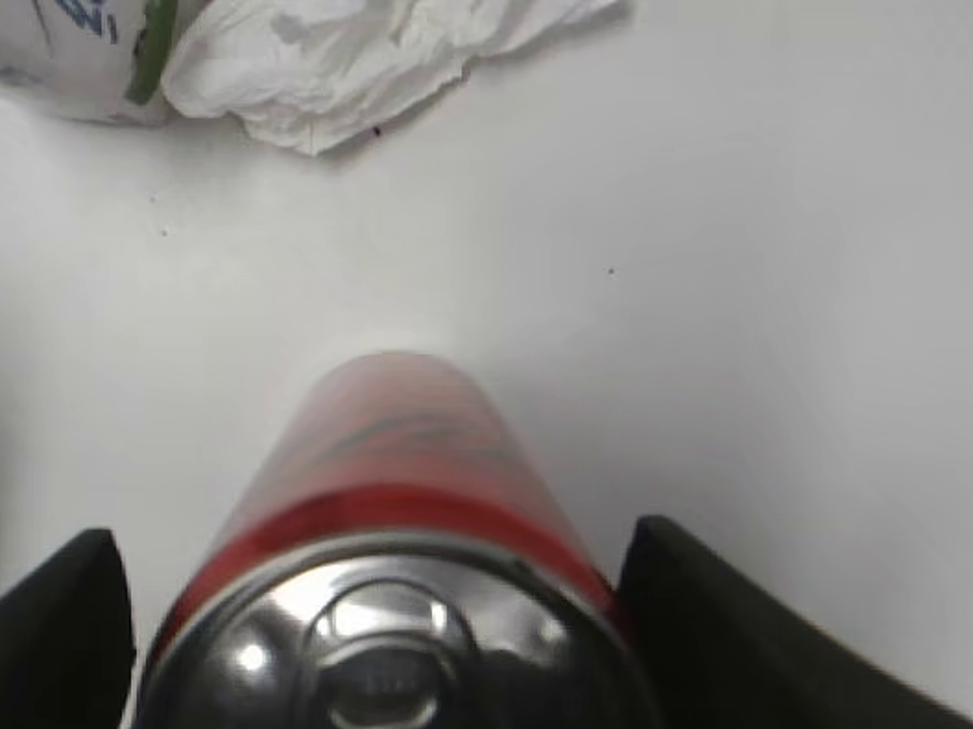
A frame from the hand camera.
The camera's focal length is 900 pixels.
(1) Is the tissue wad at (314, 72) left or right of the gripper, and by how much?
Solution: 0.011 m to the left
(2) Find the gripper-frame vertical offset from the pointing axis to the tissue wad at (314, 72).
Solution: 0.059 m up
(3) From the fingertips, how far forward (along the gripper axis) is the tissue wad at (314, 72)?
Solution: 0.098 m
